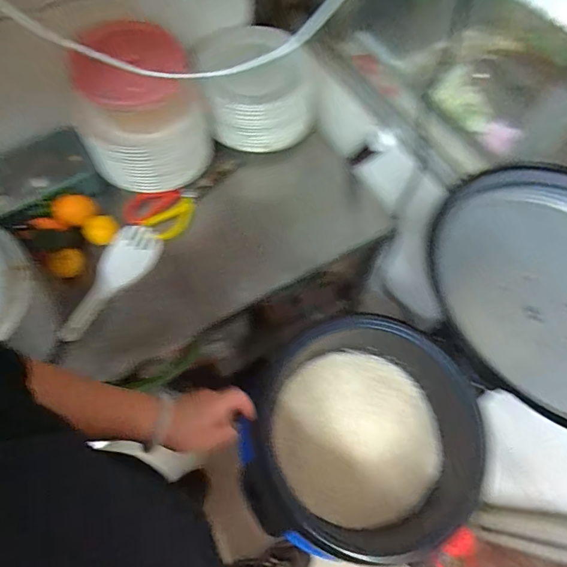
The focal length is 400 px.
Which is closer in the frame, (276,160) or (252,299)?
(252,299)

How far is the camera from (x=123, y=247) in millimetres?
725

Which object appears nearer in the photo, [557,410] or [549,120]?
[549,120]

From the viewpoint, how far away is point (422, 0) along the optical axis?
747mm

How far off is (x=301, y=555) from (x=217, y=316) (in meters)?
0.84

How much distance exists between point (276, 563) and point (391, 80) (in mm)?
1279

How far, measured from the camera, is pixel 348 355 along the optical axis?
32.48 inches

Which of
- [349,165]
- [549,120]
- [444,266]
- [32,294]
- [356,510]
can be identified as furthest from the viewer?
[349,165]

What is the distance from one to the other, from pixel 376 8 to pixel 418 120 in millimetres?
305

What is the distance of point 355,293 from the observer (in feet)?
3.46

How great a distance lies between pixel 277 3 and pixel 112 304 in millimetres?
795

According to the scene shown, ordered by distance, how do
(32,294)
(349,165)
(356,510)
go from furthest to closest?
(349,165)
(356,510)
(32,294)

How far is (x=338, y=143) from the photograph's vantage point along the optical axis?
1.03 metres

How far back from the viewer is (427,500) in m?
0.70

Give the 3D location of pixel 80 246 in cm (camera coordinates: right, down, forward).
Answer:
(-36.4, -6.6, 71.4)

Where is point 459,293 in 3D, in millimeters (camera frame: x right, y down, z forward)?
(291, 16, 657)

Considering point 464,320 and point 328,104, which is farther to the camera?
point 328,104

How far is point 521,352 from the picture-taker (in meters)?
0.59

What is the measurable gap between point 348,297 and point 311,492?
19.62 inches

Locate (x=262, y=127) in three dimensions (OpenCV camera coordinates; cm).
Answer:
(-4.1, -30.9, 78.9)

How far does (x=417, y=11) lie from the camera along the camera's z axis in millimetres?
774

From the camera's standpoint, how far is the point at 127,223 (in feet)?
2.46

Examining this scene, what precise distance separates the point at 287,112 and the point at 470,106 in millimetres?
361
